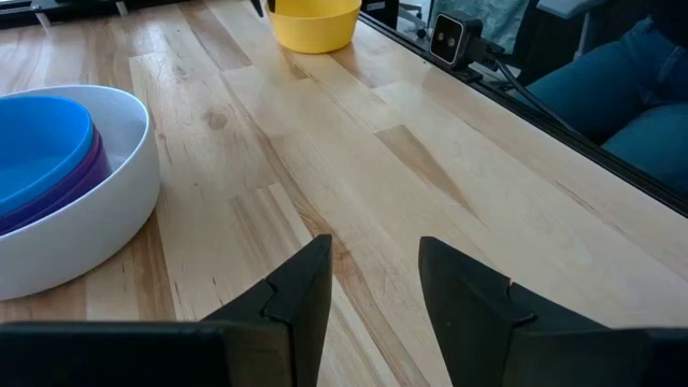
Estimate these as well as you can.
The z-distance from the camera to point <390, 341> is 0.182 m.
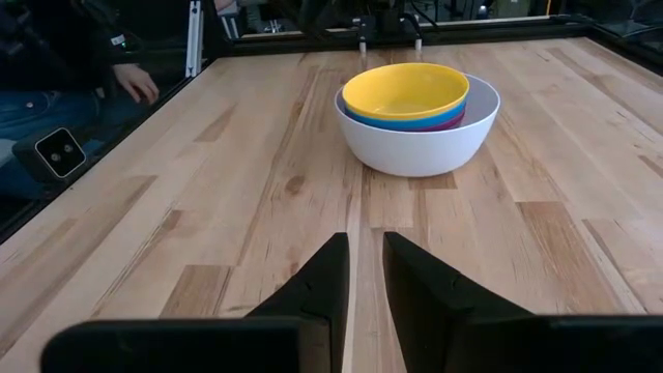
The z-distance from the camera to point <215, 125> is 0.462 m.
